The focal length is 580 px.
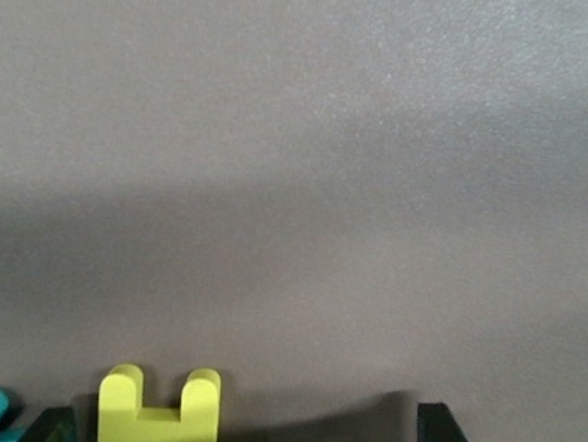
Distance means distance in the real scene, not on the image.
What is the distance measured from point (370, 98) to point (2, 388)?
121 millimetres

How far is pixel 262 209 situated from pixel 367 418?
63mm

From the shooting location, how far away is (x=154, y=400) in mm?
153

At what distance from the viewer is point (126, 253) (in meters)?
0.147

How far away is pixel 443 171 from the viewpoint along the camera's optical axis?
149 millimetres

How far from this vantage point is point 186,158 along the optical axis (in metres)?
0.145

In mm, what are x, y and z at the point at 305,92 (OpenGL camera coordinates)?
(3, 32, -144)

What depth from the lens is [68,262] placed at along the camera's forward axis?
0.482 feet

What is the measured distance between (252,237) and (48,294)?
54mm

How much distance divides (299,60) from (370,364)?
3.19 inches

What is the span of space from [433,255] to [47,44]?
11.1 centimetres

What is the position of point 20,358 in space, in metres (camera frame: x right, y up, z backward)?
(-0.071, -0.036, -0.150)

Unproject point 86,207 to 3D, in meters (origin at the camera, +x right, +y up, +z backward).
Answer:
(-0.052, 0.003, -0.145)

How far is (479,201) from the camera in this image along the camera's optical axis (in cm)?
15.1

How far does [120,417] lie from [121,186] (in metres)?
0.058

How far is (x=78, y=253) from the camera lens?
147 millimetres

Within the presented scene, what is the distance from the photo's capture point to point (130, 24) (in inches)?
5.51

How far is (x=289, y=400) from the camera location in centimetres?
15.5
